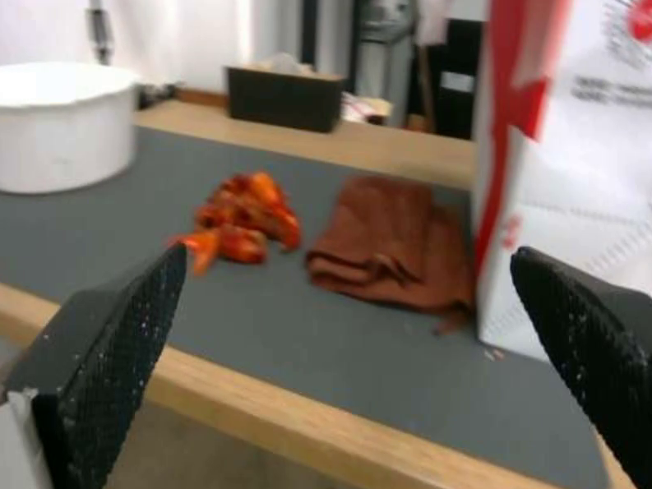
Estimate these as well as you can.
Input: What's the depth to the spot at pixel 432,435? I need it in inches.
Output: 10.2 inches
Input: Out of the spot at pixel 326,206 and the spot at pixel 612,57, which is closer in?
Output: The spot at pixel 612,57
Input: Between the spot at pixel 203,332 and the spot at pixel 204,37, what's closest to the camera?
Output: The spot at pixel 203,332
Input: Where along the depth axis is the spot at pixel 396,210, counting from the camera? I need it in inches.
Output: 18.6 inches
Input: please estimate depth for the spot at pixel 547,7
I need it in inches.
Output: 10.1 inches
